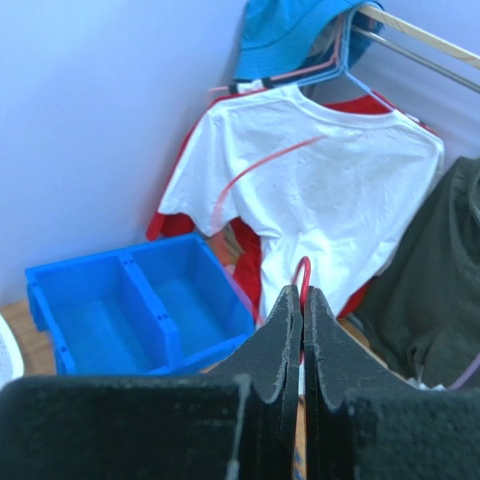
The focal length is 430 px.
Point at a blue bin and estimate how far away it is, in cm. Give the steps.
Pixel: (137, 309)
Opposite edges: (49, 333), (236, 293)
Size in the image = √((236 − 49)² + (333 − 293)²) = 191 px
Actual size ≈ 30.3 cm
Distance from the camera = focal length × actual size ÷ size in the image = 430 × 30.3 ÷ 191 = 68.2 cm
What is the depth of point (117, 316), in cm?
79.2
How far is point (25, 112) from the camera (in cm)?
57.8
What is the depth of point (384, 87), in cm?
81.9
